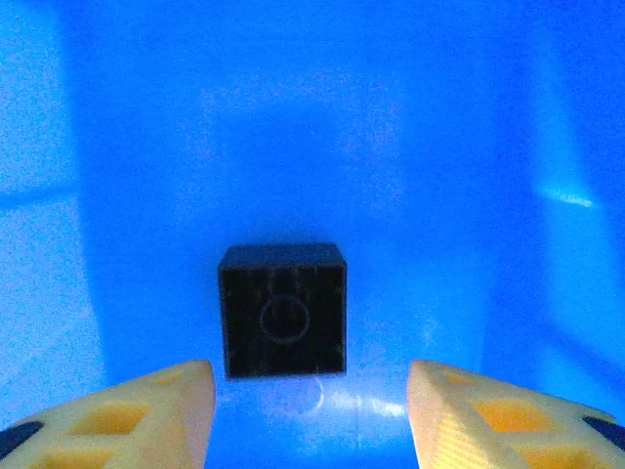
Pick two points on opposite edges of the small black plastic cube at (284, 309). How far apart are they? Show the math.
True span ~ 3.2 cm
Edge pixels: (221, 312), (345, 307)
Apparent span = sqrt((345 - 221)**2 + (312 - 307)**2) = 124 px
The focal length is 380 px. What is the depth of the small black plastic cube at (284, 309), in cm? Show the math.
Distance = focal length * true span / apparent span = 380 * 3.2 / 124 = 9.8 cm
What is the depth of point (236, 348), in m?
0.101
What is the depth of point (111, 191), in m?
0.110
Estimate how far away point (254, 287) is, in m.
0.097
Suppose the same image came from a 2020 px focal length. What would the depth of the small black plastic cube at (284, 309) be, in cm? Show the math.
Distance = focal length * true span / apparent span = 2020 * 3.2 / 124 = 52.1 cm
